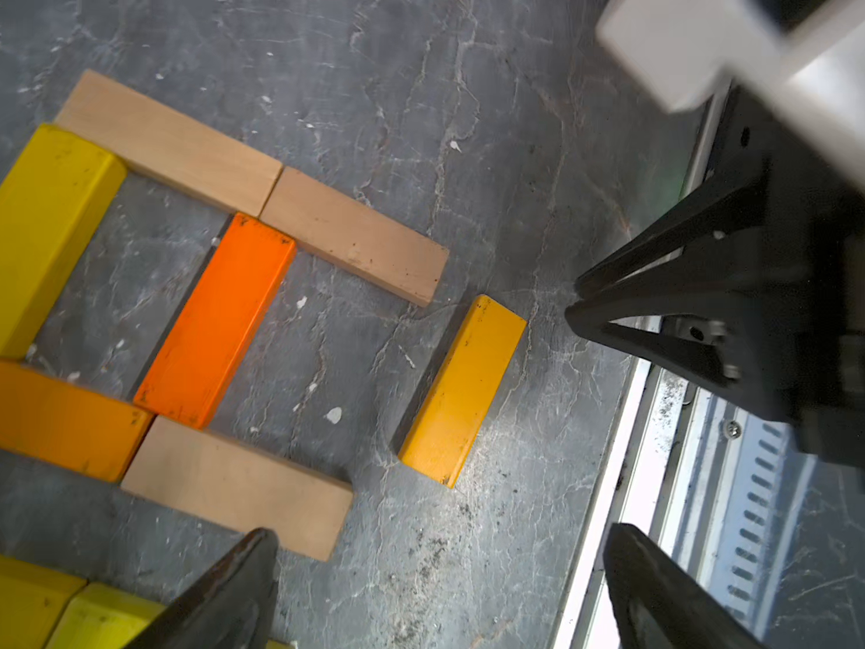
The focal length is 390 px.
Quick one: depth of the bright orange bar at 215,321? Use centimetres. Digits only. 17.3
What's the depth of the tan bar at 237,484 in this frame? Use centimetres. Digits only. 16.7
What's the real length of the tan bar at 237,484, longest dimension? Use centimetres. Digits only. 8.9
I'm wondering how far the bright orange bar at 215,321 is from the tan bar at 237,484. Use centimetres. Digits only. 6.7
